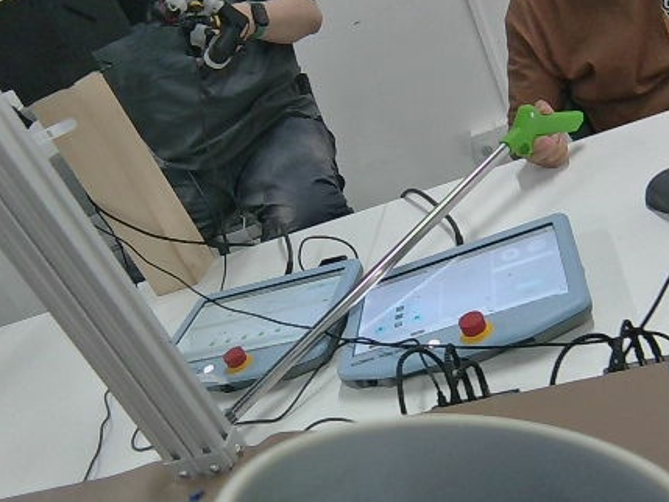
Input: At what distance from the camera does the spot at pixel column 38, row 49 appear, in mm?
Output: 1167 millimetres.
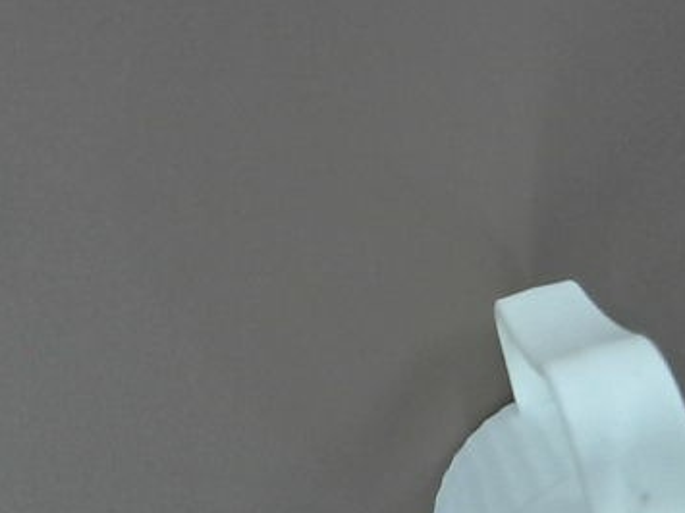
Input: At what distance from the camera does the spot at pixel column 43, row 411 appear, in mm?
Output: 223 millimetres.
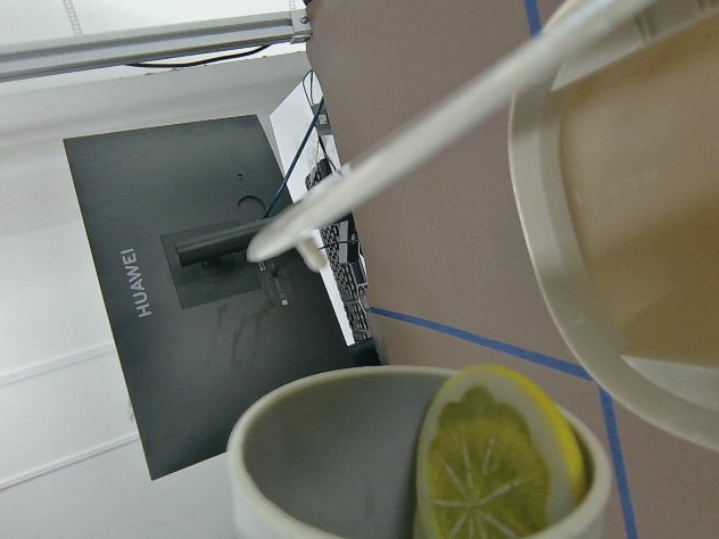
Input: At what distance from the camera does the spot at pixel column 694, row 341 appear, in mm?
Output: 168 millimetres.
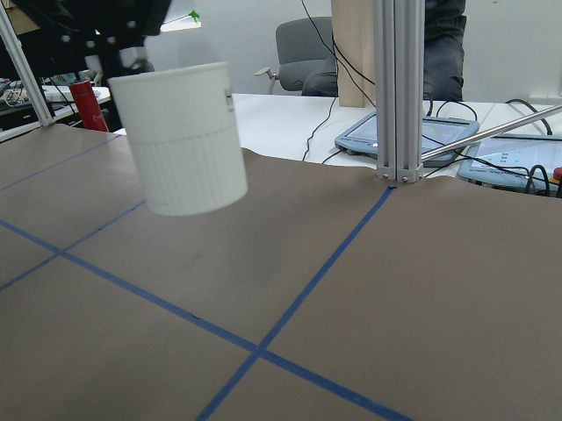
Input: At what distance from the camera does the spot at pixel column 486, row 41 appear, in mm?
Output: 2175 millimetres.
